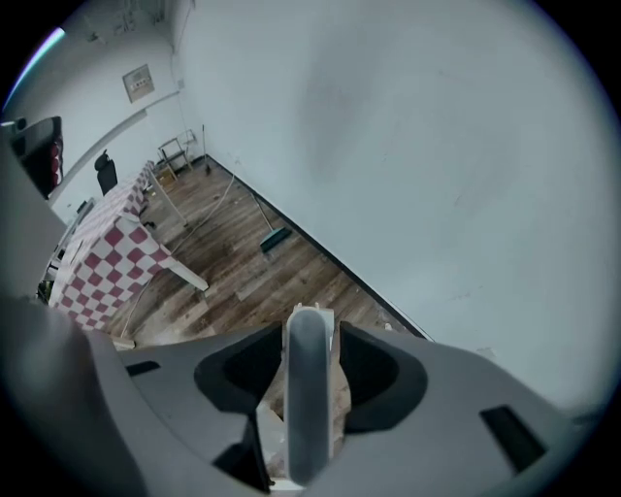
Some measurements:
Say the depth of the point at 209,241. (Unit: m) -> The depth is 1.129 metres.
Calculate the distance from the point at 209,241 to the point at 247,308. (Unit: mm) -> Just about 728 millimetres.
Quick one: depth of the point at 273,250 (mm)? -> Looks like 1059 millimetres.
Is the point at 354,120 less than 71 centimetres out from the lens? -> yes
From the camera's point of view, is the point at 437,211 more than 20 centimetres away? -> yes
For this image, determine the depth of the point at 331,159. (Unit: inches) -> Looks like 20.1 inches.
